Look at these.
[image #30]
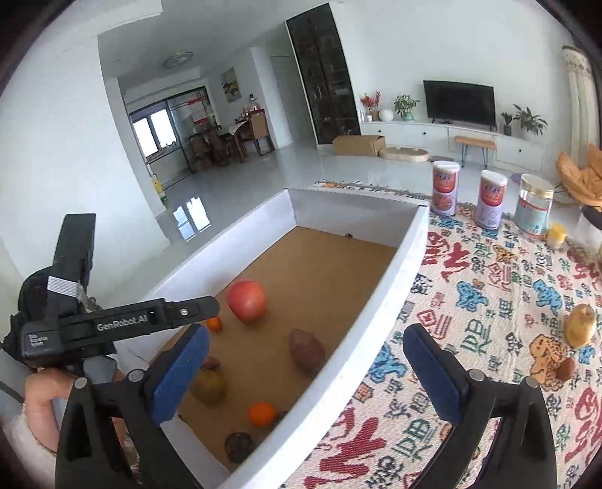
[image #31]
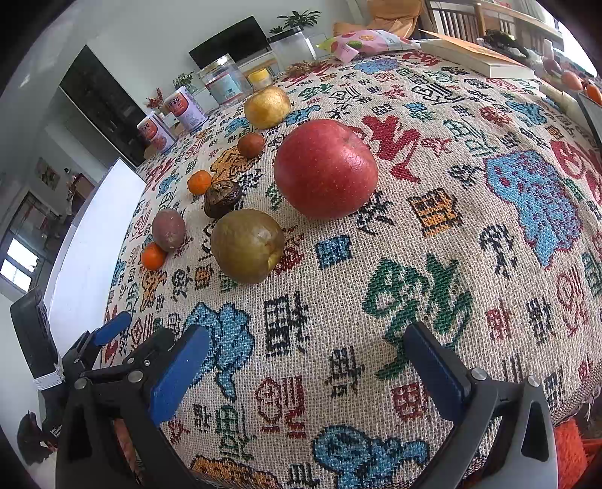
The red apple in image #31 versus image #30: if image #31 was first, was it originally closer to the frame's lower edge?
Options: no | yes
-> no
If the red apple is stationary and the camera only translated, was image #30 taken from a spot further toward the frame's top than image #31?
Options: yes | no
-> yes
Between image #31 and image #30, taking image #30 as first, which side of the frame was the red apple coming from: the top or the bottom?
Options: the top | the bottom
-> the bottom
